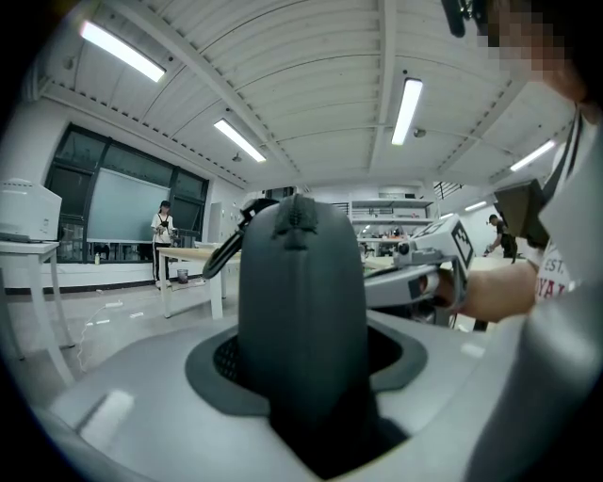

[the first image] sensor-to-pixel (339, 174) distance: 359.4 centimetres.
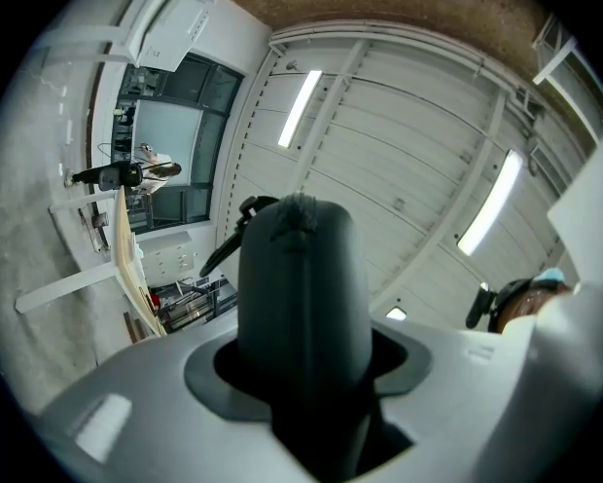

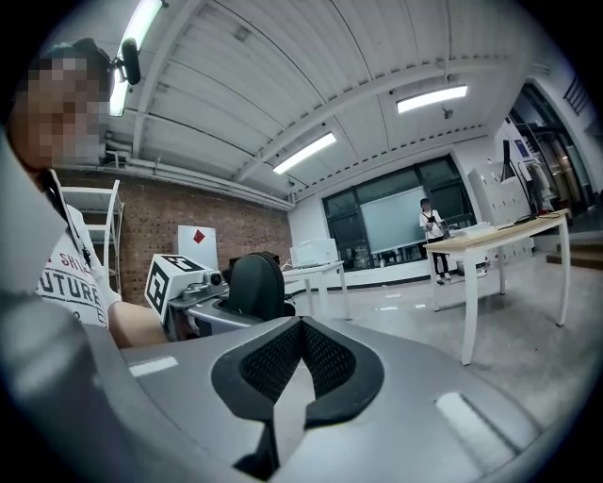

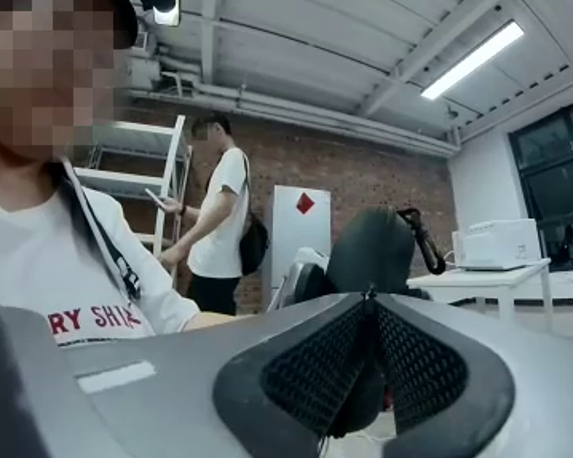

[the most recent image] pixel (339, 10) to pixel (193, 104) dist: 182.0 centimetres.
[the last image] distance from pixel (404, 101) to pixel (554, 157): 225.1 centimetres.
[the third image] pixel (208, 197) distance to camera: 240.9 centimetres.
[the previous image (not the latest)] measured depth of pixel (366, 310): 184.4 centimetres.
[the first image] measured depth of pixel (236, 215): 378.8 centimetres.
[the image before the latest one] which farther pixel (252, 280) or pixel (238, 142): Pixel (238, 142).
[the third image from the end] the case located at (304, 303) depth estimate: 7.7 centimetres.
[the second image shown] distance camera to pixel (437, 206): 130.6 centimetres.
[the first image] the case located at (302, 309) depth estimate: 5.3 centimetres.
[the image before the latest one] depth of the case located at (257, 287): 14.3 centimetres.
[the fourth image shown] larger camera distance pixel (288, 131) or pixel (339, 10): Pixel (288, 131).
